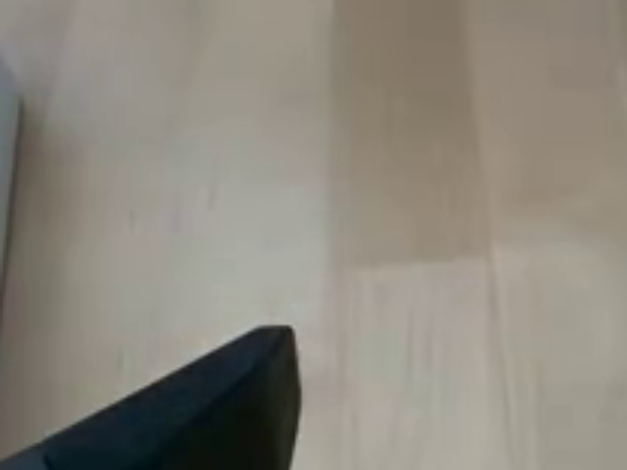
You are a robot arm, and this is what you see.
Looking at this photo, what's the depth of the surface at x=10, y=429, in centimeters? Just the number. 27.8
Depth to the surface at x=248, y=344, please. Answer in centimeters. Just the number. 10.4
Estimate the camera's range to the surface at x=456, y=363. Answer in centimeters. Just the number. 26.4
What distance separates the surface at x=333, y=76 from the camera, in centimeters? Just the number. 33.4
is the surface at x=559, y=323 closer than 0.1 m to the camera No.
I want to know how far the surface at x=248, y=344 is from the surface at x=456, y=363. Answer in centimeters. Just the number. 16.7
